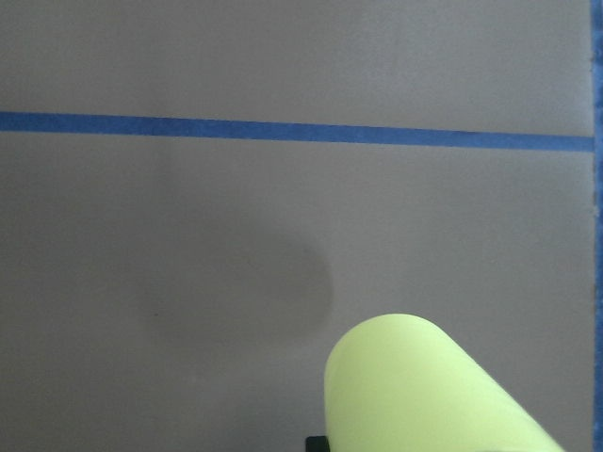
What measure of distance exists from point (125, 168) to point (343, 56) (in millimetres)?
136

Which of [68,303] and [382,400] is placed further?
[68,303]

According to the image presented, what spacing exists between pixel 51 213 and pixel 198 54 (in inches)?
4.47

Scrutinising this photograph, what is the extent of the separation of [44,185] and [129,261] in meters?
0.057

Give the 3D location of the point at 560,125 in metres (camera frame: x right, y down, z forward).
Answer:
(0.164, -0.066, 0.279)

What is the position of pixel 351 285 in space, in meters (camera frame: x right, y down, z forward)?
(0.029, 0.033, 0.253)

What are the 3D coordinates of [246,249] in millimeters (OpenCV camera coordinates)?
(-31, 11, 242)

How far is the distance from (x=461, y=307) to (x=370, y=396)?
0.140 meters

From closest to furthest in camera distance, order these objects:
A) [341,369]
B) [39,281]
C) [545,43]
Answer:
[341,369] < [39,281] < [545,43]

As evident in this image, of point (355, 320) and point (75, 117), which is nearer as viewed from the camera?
point (75, 117)

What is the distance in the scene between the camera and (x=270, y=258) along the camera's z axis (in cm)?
24.4

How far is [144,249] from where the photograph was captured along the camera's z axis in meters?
0.232

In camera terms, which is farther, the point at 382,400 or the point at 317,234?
the point at 317,234

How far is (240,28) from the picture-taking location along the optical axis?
24.2 cm

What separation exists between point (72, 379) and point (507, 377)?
250 millimetres

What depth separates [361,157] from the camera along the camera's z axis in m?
0.254

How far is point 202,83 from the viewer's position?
0.238m

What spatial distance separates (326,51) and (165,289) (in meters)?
0.160

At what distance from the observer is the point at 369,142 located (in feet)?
0.835

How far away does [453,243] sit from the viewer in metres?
0.264

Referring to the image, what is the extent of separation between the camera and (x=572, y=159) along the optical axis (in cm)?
28.0

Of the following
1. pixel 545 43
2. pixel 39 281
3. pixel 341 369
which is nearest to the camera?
pixel 341 369

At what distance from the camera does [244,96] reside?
24.2 centimetres
